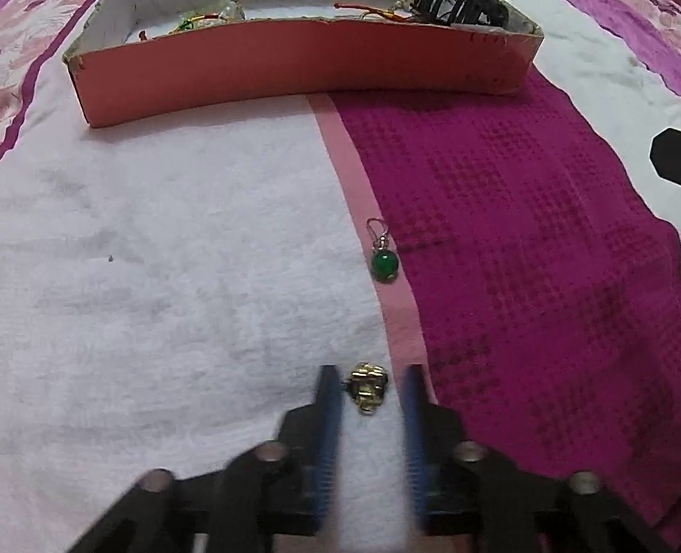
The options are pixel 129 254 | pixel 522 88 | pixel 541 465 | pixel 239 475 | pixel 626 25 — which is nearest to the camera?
pixel 239 475

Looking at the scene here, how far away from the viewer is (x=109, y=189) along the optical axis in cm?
14.2

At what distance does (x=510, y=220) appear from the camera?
0.151 metres

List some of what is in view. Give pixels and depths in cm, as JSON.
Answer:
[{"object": "bedspread", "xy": [159, 288], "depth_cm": 12.4}]

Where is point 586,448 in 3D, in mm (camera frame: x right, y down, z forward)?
(88, 62, 107)

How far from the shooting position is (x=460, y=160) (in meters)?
0.166

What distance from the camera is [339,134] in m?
0.167

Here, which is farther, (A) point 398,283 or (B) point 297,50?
(B) point 297,50

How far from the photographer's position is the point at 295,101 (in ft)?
0.583

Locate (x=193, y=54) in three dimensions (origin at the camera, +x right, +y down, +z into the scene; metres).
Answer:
(-0.069, -0.101, 0.144)

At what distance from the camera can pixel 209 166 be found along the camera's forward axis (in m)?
0.152

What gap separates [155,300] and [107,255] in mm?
31

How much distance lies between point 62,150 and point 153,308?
117 mm

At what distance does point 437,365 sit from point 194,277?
8.8cm

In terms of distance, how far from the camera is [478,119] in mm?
190

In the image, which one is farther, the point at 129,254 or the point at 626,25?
the point at 626,25

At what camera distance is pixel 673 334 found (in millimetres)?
130

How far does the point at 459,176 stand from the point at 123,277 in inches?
5.74
